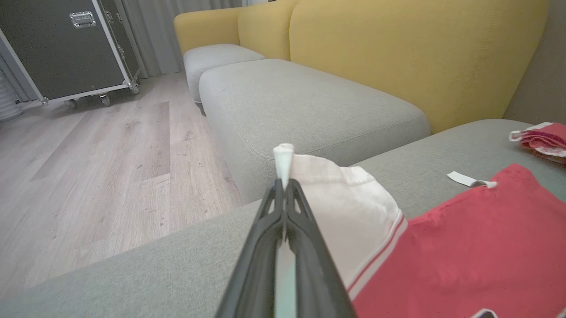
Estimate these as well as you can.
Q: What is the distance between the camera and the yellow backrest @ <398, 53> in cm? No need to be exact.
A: 71 cm
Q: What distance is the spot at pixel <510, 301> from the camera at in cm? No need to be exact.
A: 17 cm
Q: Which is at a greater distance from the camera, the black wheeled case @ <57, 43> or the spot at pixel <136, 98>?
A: the spot at pixel <136, 98>
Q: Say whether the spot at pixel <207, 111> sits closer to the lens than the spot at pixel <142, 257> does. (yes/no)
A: no
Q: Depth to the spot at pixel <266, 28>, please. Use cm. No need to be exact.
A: 160 cm
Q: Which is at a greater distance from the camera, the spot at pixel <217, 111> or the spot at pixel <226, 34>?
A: the spot at pixel <226, 34>
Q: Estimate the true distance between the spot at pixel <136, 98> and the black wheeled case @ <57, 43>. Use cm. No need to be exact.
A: 67 cm
